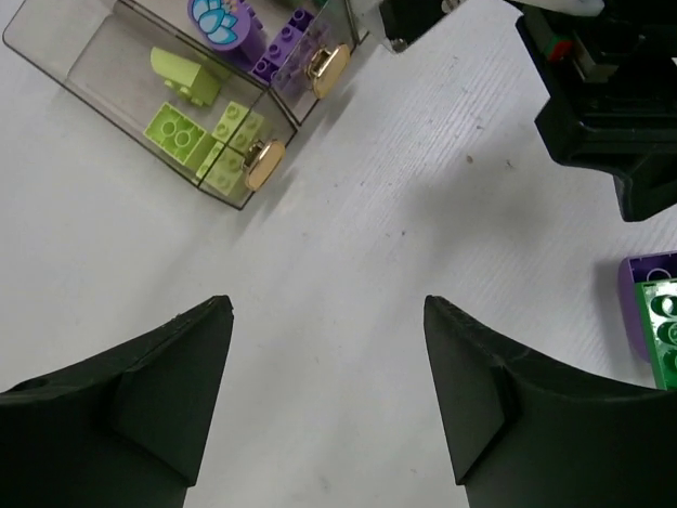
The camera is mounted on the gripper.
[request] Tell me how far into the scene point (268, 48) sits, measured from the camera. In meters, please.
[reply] 0.318 meters
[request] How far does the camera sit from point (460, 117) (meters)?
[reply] 0.307 meters
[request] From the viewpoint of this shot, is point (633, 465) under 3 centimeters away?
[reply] No
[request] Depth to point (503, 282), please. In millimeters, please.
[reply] 287 millimeters
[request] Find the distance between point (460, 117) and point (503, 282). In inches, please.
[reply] 4.8 inches
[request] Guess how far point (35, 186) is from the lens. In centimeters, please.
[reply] 38.0 centimeters
